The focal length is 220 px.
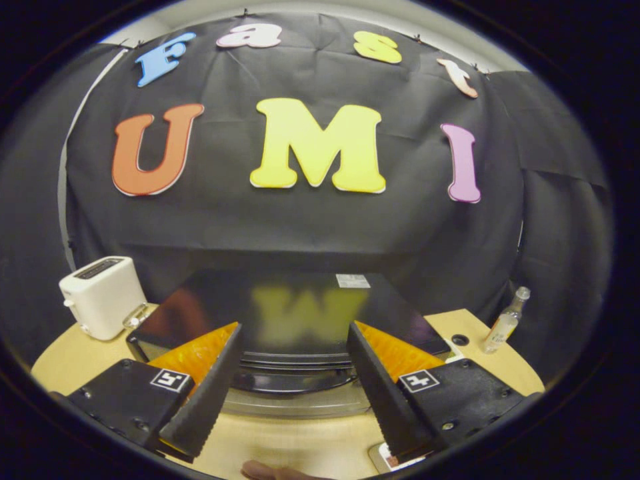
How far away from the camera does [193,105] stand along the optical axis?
0.402 meters

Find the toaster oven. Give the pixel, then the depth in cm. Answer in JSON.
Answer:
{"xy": [293, 319], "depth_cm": 21.3}

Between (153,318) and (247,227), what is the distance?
358 mm

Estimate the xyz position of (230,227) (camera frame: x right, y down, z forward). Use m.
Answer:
(-0.217, -0.037, 0.490)

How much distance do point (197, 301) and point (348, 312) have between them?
18.5 centimetres

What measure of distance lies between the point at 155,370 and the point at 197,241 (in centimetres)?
49.1

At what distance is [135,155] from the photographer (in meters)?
0.385

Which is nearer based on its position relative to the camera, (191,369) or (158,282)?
(191,369)

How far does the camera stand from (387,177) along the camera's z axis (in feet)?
1.746

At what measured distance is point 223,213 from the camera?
1.582 feet

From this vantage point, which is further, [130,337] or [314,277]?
[314,277]

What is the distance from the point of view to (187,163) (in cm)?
43.9

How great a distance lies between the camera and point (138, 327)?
0.142 m

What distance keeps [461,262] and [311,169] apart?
1.950 feet

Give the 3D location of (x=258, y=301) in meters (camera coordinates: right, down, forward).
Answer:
(-0.074, 0.087, 0.244)

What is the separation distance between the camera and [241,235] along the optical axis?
498 millimetres

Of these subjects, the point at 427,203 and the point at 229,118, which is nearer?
the point at 229,118

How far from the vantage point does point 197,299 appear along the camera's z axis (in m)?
0.229
